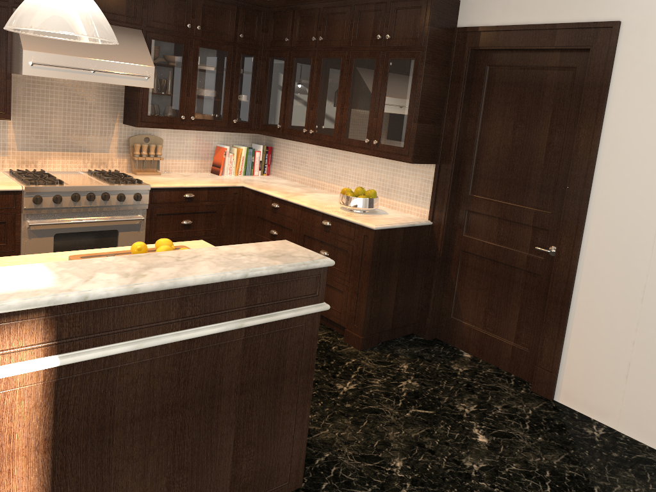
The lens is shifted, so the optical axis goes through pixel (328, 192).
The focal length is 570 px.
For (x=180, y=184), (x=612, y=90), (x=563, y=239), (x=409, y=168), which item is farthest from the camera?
(x=180, y=184)

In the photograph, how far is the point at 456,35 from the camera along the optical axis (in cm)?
406

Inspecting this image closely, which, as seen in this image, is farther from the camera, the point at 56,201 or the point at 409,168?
the point at 409,168

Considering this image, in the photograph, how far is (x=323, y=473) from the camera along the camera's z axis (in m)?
2.64

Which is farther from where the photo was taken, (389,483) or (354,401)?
(354,401)

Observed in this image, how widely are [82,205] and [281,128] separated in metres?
1.85

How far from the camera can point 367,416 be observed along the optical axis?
317 cm

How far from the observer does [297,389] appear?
2.26 meters

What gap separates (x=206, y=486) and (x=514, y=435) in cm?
184

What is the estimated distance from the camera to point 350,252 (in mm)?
4087

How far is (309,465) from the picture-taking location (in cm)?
268

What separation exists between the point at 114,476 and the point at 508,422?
2.29m

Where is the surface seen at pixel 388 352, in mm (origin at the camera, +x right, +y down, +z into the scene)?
(432, 1138, 4035)

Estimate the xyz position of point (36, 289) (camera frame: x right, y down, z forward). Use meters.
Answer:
(-0.82, 0.27, 1.59)

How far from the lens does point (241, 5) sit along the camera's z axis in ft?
16.8

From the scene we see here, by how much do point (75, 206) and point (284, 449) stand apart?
8.80 ft

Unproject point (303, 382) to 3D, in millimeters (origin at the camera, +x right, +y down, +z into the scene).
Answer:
(-97, 763, 2276)

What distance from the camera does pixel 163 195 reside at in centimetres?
465

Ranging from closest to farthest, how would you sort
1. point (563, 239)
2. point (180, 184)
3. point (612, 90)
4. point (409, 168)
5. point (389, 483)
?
point (389, 483) → point (612, 90) → point (563, 239) → point (409, 168) → point (180, 184)

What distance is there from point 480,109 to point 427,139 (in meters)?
0.42

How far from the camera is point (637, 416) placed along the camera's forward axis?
10.5ft

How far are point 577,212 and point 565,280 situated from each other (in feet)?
1.42

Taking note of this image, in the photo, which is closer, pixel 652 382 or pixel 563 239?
pixel 652 382
